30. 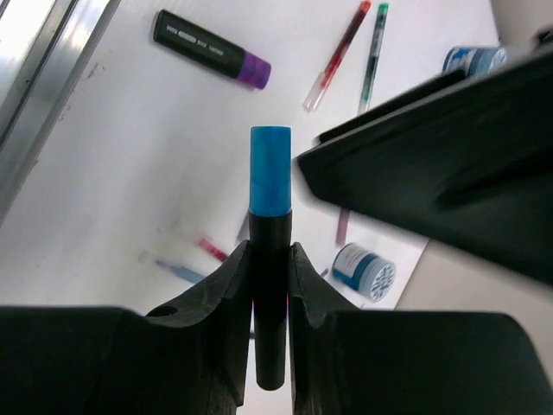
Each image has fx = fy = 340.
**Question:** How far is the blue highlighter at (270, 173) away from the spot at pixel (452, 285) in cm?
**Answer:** 68.1 centimetres

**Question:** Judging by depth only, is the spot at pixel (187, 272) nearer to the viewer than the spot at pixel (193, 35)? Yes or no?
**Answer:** No

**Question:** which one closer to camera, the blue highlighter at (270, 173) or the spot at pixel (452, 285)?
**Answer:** The blue highlighter at (270, 173)

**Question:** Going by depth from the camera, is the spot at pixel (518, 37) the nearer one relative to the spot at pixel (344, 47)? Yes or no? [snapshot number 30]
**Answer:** No

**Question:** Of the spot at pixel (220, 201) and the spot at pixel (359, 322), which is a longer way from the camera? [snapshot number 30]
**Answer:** The spot at pixel (220, 201)

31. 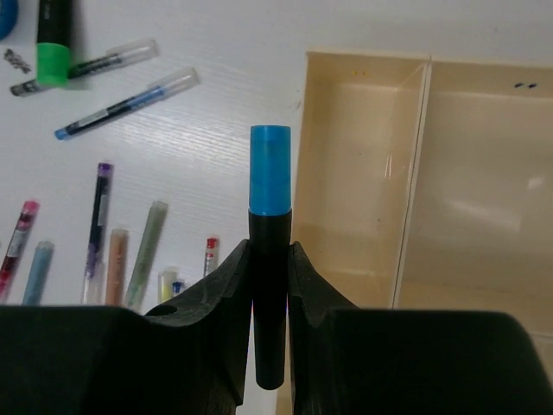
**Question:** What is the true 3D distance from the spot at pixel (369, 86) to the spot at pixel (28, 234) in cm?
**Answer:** 35.0 centimetres

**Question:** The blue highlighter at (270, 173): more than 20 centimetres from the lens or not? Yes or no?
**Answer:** No

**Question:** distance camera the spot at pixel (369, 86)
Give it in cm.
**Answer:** 27.2 centimetres

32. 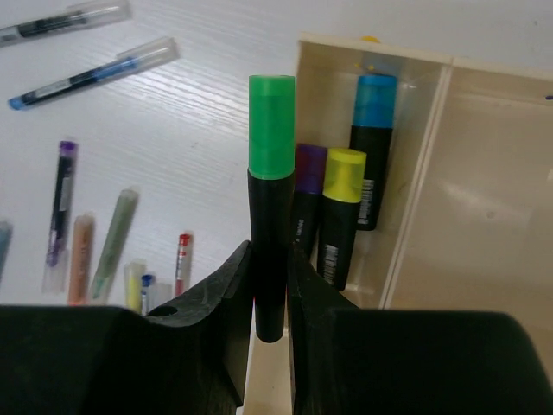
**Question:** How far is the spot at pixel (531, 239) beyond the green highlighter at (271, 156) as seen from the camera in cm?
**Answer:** 13.1 centimetres

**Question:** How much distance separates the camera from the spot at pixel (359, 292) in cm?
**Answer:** 26.3 centimetres

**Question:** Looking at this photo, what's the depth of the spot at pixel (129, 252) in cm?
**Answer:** 29.0 centimetres

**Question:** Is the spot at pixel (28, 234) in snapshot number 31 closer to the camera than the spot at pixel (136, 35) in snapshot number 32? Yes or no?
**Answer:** No

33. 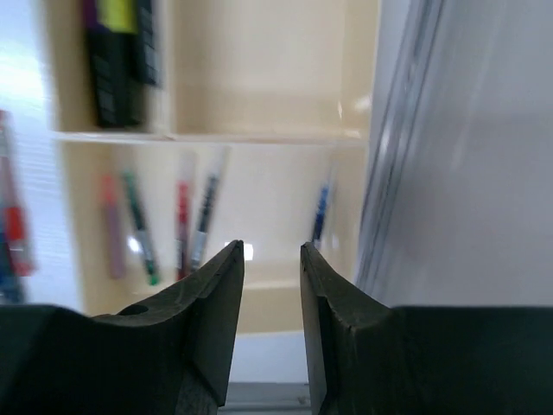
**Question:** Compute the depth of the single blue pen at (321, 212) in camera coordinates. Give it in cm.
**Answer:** 34.1 centimetres

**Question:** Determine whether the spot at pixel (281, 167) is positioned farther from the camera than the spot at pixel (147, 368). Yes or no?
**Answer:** Yes

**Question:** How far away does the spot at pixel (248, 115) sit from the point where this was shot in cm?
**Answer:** 30.8 centimetres

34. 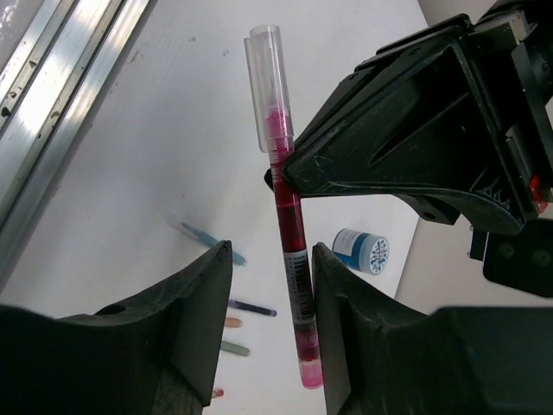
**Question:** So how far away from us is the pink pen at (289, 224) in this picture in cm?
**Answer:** 12.8 centimetres

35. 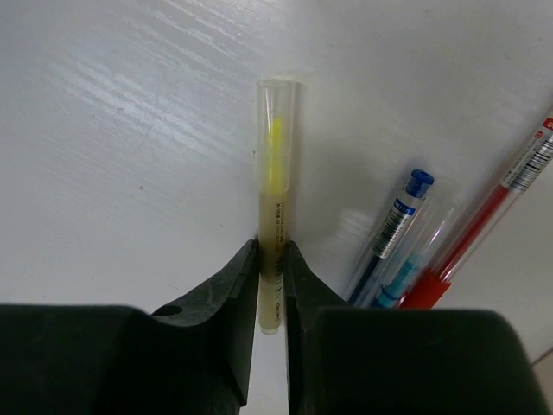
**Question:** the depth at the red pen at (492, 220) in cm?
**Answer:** 12.8 centimetres

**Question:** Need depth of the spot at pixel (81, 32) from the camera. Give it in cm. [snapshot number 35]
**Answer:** 11.2 centimetres

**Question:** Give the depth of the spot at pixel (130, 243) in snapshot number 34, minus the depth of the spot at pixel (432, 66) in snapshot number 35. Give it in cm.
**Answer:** 21.8 centimetres

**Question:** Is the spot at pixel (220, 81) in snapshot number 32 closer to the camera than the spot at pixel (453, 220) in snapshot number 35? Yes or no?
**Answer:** No

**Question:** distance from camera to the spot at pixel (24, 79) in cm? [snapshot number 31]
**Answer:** 30.9 centimetres

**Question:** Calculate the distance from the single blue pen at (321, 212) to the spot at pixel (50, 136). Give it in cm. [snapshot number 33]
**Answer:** 25.4 centimetres

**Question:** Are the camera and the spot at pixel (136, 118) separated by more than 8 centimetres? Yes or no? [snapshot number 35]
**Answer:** Yes

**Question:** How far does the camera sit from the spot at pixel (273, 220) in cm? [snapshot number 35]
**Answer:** 13.5 centimetres

